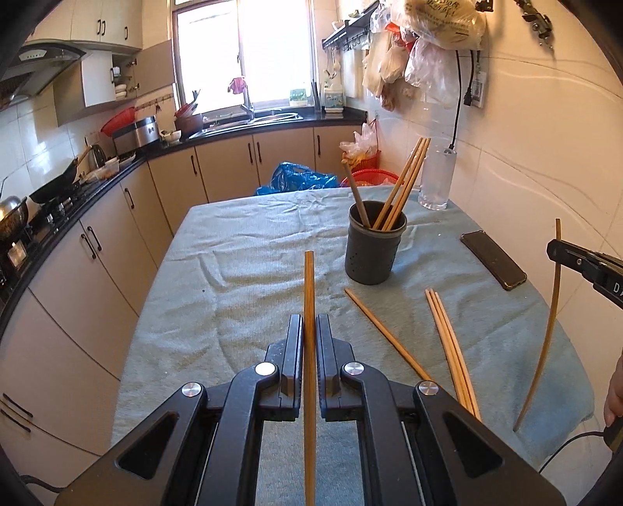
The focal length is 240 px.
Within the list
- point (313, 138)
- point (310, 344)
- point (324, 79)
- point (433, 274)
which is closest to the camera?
point (310, 344)

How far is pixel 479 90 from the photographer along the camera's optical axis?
0.424 metres

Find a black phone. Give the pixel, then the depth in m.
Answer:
(492, 258), 0.369 m

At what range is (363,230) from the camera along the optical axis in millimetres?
297

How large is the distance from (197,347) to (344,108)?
187.5 cm

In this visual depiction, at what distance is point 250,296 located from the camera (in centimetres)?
34.3

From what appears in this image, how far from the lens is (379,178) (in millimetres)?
997

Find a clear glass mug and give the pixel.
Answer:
(437, 178)

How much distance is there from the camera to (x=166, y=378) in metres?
0.234

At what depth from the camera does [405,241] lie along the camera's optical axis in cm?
43.1

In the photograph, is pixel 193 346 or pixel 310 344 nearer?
pixel 310 344

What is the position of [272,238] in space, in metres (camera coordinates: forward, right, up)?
(0.454, -0.071, 0.039)

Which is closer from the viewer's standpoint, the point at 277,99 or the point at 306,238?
the point at 306,238

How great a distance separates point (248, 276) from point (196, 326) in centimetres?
11.7

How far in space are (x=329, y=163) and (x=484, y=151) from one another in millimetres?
1070

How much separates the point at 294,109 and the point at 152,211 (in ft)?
4.314

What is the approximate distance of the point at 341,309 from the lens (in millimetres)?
321

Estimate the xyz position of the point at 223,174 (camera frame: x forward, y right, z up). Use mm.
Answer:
(1385, -549, 541)

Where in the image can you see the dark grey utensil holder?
[373,248]

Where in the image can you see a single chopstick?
(309,296)

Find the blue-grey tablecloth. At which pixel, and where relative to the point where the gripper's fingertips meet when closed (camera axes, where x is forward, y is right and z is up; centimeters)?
(233, 272), offset (25.3, -12.6, 1.3)

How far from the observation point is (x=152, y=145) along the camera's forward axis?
1.243 metres
